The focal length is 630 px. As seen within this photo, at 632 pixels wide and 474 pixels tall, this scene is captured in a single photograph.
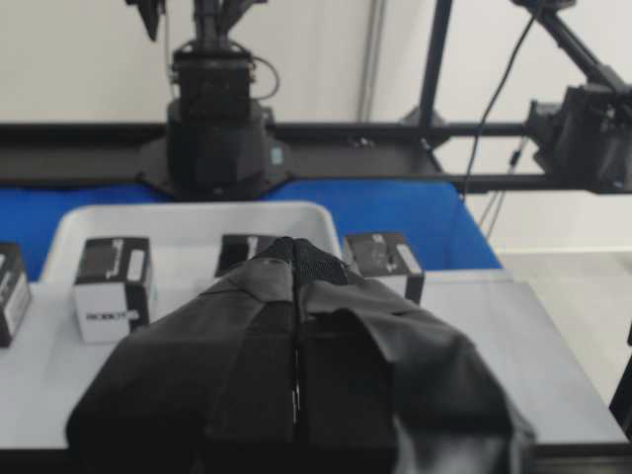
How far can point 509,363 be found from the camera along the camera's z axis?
1.517 feet

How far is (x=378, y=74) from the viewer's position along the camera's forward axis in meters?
1.72

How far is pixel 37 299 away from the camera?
496 millimetres

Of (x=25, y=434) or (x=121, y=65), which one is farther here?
(x=121, y=65)

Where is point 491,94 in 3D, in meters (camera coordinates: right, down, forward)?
(0.540, -0.401, 1.813)

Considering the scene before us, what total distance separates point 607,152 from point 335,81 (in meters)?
0.99

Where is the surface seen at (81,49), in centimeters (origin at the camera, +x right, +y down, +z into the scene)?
(-55.2, -45.5, 155.4)

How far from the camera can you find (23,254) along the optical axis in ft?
2.20

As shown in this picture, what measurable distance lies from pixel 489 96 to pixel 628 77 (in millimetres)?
430

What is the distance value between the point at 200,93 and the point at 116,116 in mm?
1015

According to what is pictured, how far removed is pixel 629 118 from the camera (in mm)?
817

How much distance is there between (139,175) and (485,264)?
1.441 ft

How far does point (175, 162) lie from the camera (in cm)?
79.4

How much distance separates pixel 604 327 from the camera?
190.9 centimetres

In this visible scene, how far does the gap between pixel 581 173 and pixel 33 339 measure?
71.6cm

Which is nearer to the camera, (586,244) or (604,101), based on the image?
(604,101)

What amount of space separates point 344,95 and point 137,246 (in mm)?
1354

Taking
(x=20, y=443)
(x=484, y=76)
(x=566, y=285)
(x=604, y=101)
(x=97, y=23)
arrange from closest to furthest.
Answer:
(x=20, y=443)
(x=604, y=101)
(x=97, y=23)
(x=484, y=76)
(x=566, y=285)

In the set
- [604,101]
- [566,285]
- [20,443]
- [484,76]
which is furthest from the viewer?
[566,285]

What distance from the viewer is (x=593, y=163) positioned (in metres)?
0.84

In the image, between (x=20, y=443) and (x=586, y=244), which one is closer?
(x=20, y=443)

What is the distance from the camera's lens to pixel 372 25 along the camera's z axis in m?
1.63

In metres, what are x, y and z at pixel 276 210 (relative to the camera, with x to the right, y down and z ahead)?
(-0.030, -0.025, 0.706)
